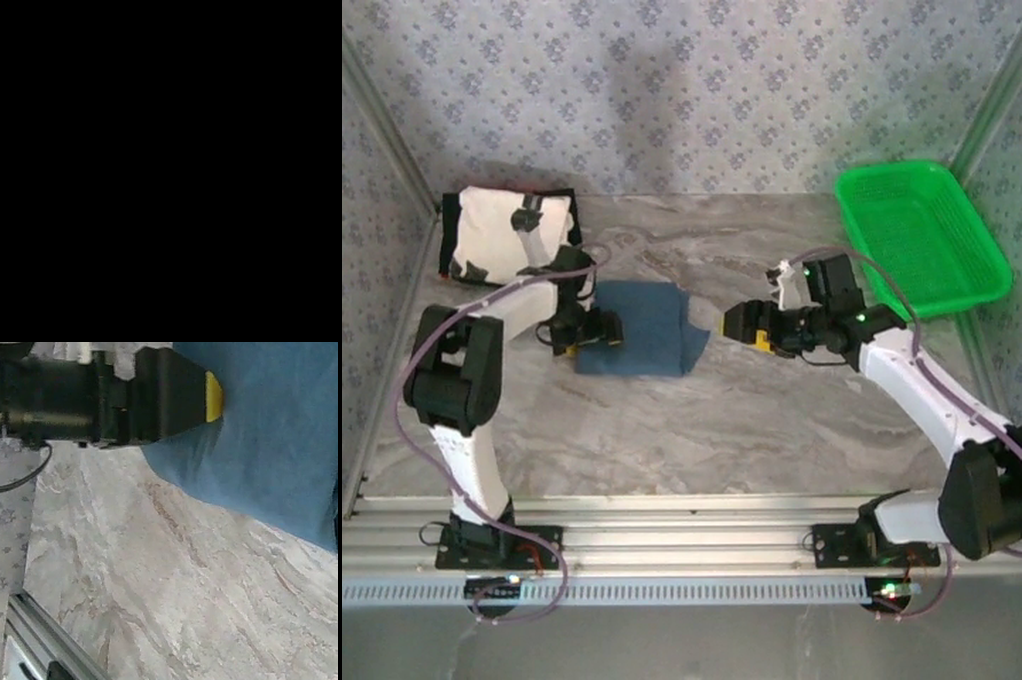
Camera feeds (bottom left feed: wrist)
the shirt at (x=301, y=395) depth: 26 cm
farther-by the spot at pixel (x=210, y=372) vs the spot at pixel (x=299, y=392): 7 cm
the spot at pixel (x=67, y=483) depth estimate: 62 cm
the spot at pixel (x=326, y=346) z distance from camera: 26 cm
